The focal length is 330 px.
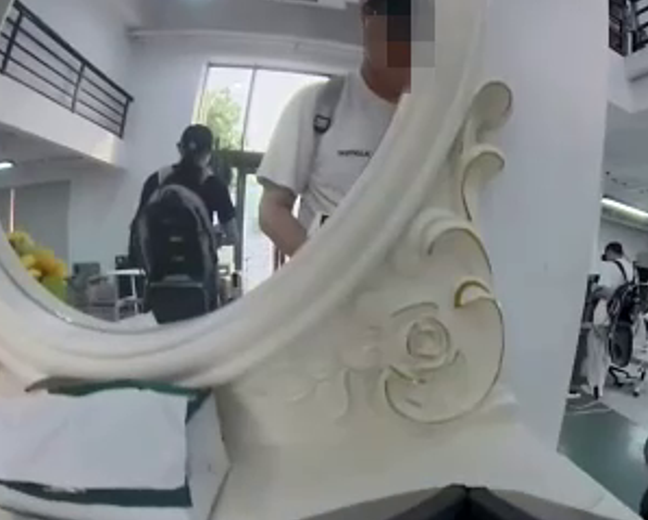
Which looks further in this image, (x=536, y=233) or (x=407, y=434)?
(x=536, y=233)

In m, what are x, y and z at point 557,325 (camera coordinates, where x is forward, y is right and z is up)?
(0.306, 0.264, -0.069)

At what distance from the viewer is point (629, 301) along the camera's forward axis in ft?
7.070

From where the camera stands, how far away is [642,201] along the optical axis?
121.42 inches

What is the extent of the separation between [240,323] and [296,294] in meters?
0.045

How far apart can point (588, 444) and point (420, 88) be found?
2.308 m

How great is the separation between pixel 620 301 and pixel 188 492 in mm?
3394

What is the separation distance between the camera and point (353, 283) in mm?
248

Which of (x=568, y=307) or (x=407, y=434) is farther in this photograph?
(x=568, y=307)

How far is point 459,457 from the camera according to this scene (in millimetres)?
227

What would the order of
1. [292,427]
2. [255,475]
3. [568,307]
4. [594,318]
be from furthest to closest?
[594,318]
[568,307]
[292,427]
[255,475]

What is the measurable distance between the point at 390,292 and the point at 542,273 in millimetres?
187

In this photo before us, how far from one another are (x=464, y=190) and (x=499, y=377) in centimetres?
17.3

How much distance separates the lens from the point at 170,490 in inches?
6.35

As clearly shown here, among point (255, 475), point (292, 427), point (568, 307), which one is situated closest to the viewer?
point (255, 475)

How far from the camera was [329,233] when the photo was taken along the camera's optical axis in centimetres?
24.4

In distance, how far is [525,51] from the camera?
0.286 metres

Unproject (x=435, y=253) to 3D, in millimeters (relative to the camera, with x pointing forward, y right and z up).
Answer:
(255, 87, 7)

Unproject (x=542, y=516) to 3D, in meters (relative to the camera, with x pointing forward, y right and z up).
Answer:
(0.056, 0.052, -0.068)

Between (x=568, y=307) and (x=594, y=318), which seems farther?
(x=594, y=318)

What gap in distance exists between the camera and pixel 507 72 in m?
0.286

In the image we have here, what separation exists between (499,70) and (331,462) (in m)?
0.396

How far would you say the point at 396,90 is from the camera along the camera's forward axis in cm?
25.4
